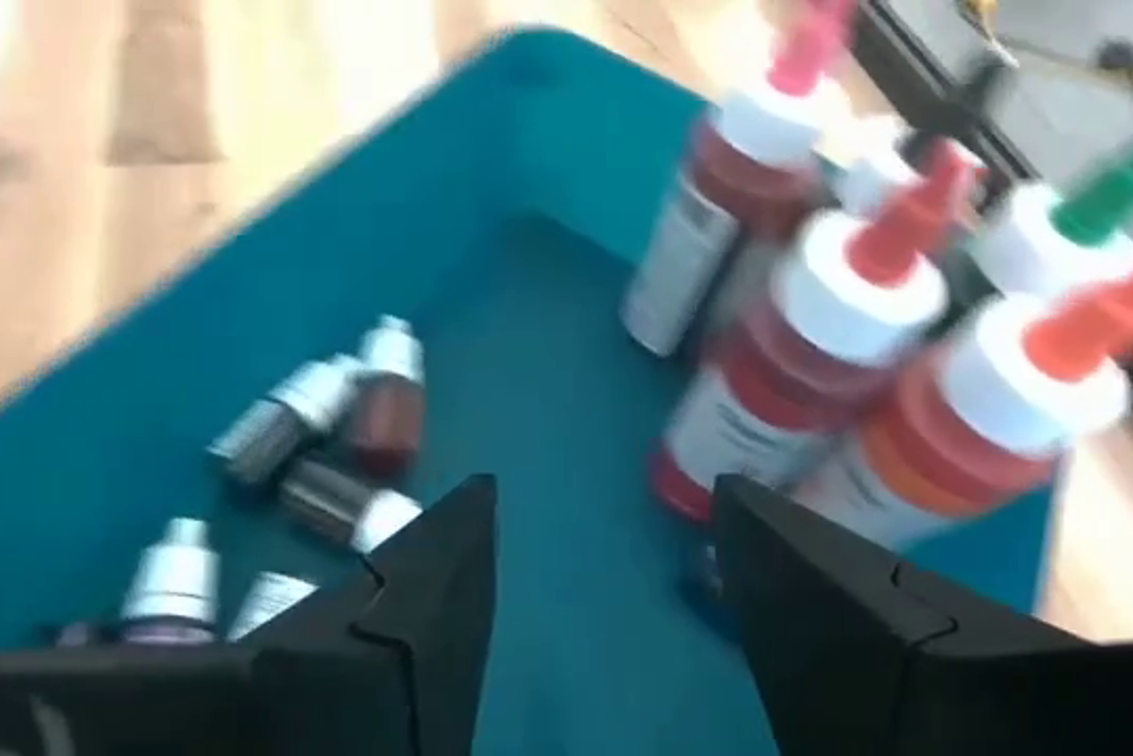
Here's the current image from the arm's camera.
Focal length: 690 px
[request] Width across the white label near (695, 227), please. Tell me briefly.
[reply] My estimate is 21 mm.
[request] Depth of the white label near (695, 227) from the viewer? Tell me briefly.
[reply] Maybe 187 mm.
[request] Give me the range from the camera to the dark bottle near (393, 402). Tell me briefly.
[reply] Estimated at 190 mm.
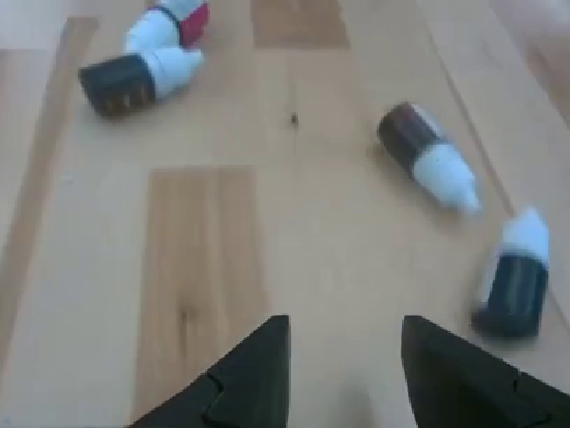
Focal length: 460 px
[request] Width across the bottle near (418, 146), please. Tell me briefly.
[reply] My estimate is 16 mm.
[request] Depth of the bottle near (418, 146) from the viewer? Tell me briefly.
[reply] Maybe 162 mm.
